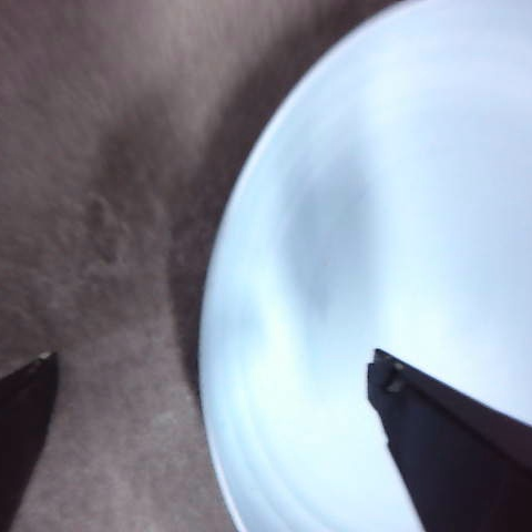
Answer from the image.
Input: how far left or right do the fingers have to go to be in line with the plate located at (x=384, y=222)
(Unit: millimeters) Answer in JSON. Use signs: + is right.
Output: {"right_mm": 56}
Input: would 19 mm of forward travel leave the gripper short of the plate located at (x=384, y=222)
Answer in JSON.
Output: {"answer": true}
